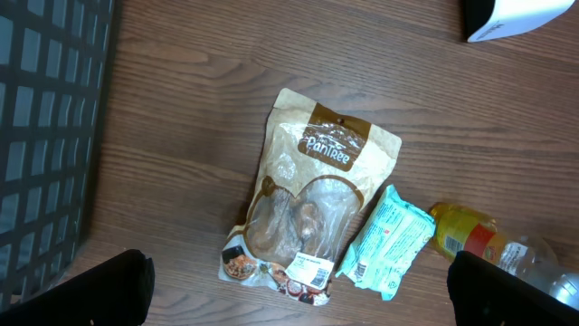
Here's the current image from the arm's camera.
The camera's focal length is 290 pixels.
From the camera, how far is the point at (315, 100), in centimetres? 34.3
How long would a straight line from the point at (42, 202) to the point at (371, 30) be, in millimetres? 360
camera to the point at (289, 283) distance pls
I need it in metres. 0.333
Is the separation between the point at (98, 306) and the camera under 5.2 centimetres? no
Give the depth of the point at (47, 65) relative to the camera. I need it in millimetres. 202
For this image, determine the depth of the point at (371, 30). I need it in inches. 13.4
